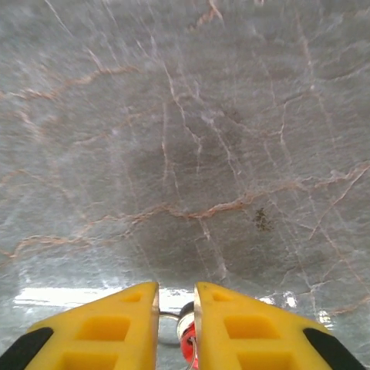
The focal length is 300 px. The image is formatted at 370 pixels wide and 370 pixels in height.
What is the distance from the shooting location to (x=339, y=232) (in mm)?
108

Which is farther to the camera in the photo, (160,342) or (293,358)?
(160,342)

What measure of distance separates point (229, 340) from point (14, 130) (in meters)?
0.099

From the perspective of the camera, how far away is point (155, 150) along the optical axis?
0.348 ft

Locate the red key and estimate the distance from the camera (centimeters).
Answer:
(189, 348), 11.5 centimeters

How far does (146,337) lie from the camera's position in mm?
63

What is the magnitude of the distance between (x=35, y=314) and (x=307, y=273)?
107 millimetres

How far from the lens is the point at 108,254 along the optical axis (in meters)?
0.113

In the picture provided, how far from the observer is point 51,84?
104 mm

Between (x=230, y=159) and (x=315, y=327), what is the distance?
0.058 m

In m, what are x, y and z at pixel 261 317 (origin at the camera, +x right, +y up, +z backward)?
(0.018, -0.031, -0.071)

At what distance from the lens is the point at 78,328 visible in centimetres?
6.4

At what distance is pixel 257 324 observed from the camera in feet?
0.236

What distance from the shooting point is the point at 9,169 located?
10.9 centimetres

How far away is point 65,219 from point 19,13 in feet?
0.242

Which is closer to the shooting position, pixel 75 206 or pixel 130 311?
pixel 130 311

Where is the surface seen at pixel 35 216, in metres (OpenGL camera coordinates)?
(-0.056, -0.012, -0.112)
